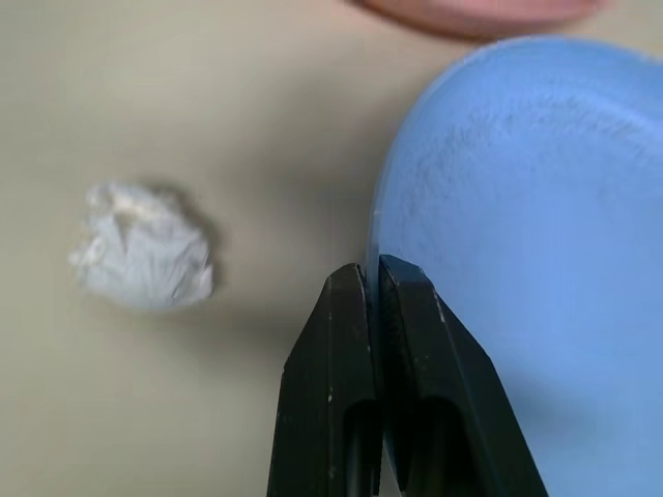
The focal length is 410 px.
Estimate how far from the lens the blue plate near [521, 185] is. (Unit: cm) about 14.2 cm
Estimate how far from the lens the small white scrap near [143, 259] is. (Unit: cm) about 12.2 cm
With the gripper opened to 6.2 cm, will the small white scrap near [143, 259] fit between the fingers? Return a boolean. true
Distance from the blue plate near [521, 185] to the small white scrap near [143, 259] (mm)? about 127 mm
